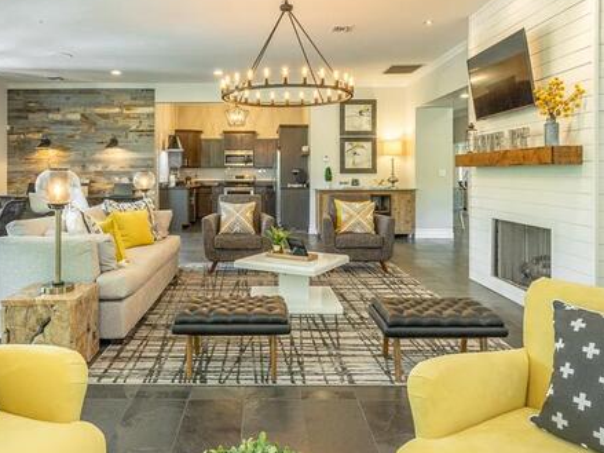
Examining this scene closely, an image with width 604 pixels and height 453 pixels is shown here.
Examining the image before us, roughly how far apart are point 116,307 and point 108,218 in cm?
154

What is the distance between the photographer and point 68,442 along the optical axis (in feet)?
5.40

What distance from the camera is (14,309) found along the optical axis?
3.41 metres

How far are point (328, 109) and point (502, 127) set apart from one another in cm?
574

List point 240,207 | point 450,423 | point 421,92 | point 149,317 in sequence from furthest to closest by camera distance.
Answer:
point 421,92, point 240,207, point 149,317, point 450,423

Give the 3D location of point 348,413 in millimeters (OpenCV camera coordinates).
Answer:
(239, 966, 2976)

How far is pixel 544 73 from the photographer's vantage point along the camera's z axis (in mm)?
5376

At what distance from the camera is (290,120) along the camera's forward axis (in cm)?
1483

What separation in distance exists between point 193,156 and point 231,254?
808 cm

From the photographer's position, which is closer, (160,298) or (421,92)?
(160,298)

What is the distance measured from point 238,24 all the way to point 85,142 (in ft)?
18.8

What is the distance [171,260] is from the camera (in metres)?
6.32

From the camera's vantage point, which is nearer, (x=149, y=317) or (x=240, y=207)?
(x=149, y=317)

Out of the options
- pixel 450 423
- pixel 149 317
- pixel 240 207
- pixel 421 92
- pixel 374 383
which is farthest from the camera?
pixel 421 92

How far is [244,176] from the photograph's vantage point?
1478 cm

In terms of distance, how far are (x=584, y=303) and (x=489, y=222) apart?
483cm

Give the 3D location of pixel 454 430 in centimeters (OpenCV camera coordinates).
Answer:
(46, 62, 178)

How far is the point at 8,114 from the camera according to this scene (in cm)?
1141

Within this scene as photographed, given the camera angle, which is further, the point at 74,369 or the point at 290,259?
the point at 290,259

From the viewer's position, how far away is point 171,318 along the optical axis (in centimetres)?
495

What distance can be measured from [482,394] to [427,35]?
22.4 feet

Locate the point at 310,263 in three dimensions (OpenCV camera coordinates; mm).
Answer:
(68, 329, 5097)

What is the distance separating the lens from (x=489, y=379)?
6.24ft
